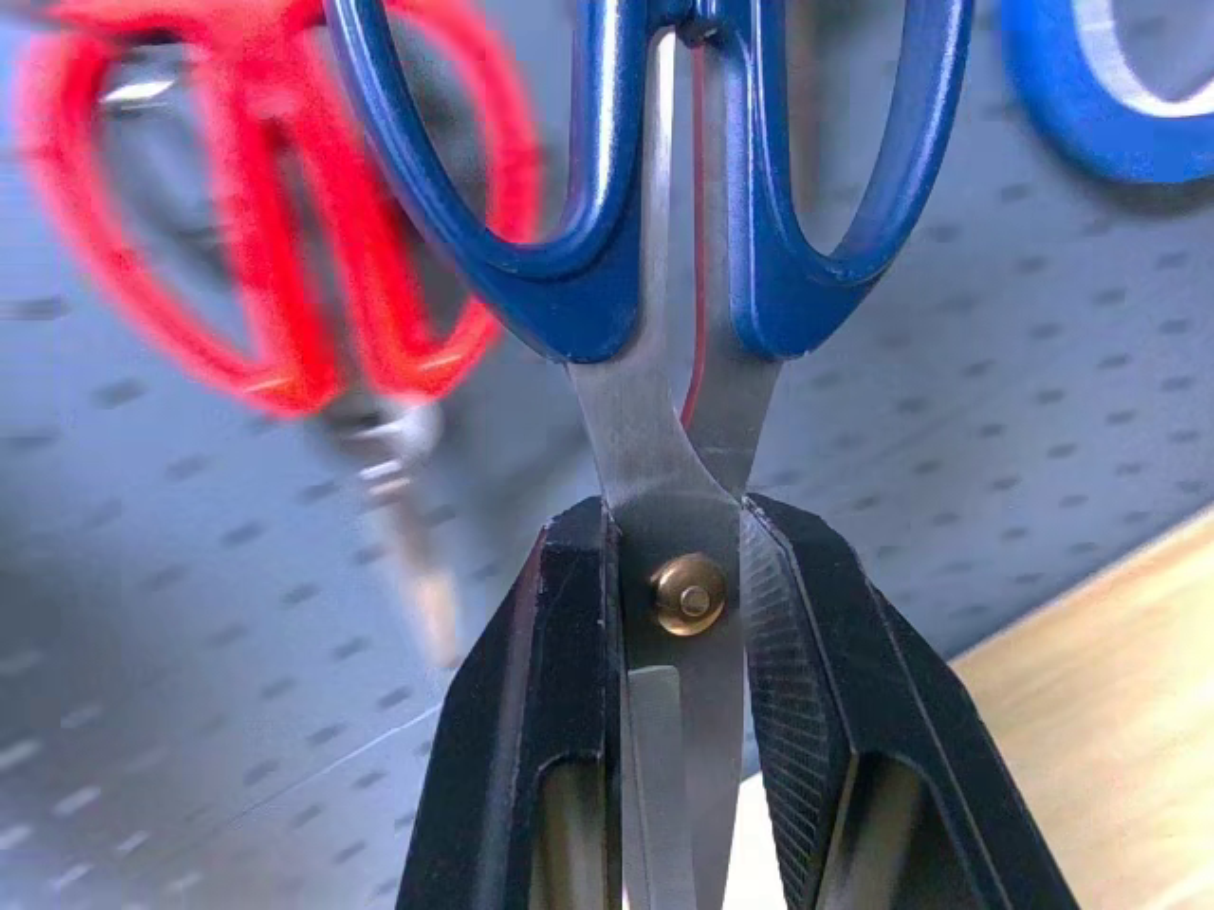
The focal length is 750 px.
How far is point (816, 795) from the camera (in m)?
0.066
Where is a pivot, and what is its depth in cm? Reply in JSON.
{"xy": [685, 592], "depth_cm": 9.4}
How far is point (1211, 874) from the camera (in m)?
0.211
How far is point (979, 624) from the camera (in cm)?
29.0
